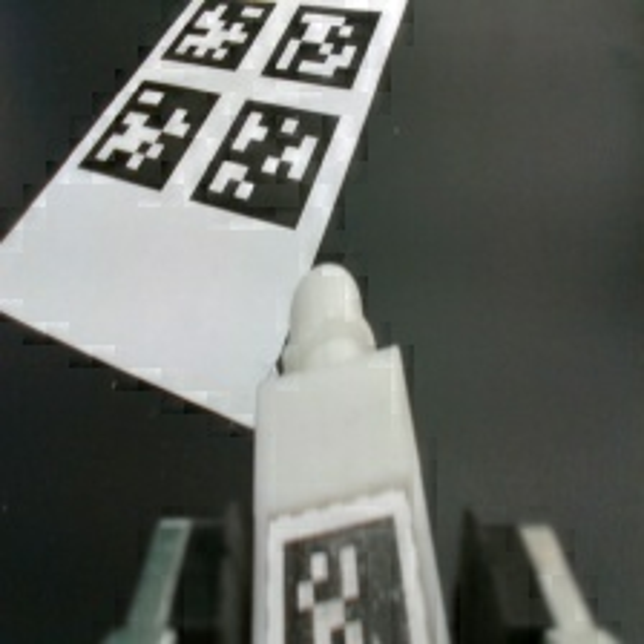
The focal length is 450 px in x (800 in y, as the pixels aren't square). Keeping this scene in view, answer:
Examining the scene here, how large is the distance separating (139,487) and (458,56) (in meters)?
0.166

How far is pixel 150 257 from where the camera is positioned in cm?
17.0

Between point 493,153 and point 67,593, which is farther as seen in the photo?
point 493,153

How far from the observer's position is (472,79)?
0.196 m

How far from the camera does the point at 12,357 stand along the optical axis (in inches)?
6.16

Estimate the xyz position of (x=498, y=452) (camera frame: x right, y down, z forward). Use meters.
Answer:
(0.044, 0.019, 0.116)

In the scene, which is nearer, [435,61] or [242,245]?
[242,245]

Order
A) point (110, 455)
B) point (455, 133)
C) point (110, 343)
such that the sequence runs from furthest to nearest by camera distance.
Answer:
point (455, 133) > point (110, 343) > point (110, 455)

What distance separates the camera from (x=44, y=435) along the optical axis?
0.139 meters

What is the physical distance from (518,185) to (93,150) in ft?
0.604

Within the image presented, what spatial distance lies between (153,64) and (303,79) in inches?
3.41

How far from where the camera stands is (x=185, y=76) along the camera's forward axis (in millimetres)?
233

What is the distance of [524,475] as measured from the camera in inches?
4.41

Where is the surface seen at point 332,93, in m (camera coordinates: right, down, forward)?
(0.002, -0.057, 0.207)

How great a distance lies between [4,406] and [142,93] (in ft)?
0.384

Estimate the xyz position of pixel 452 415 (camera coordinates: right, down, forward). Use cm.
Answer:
(3.4, 1.5, 12.2)

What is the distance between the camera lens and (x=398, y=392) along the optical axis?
3.46 inches

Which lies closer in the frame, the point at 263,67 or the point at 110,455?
the point at 110,455

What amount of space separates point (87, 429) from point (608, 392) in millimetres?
147

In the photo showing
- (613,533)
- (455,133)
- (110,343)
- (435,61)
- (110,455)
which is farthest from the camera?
(435,61)

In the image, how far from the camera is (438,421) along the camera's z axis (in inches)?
4.81

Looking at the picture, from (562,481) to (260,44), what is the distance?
0.188m

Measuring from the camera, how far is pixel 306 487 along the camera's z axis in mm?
79
